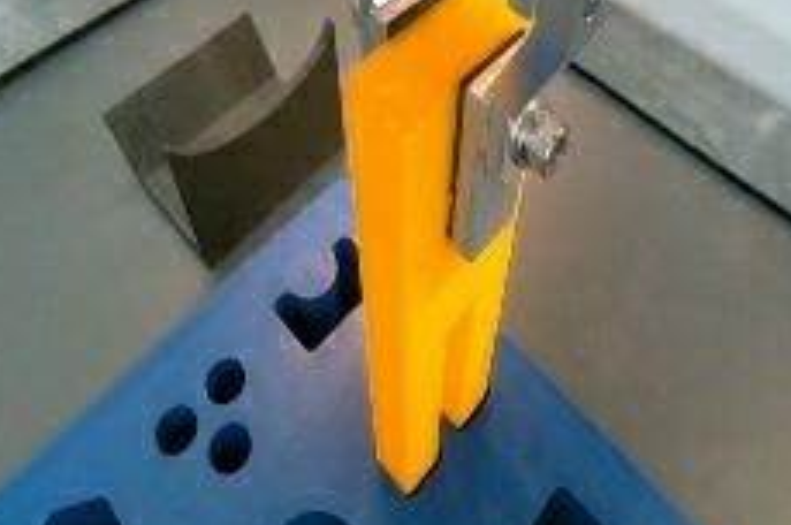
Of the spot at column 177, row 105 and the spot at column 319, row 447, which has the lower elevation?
the spot at column 177, row 105
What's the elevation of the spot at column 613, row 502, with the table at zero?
~2.0 in
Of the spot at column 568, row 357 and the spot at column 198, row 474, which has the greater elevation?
the spot at column 198, row 474
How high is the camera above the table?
~10.7 in
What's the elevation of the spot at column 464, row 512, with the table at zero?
~1.9 in
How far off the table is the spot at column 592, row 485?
~2.0 in
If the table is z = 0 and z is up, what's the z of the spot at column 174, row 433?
~1.6 in
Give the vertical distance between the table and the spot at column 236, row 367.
~1.8 in
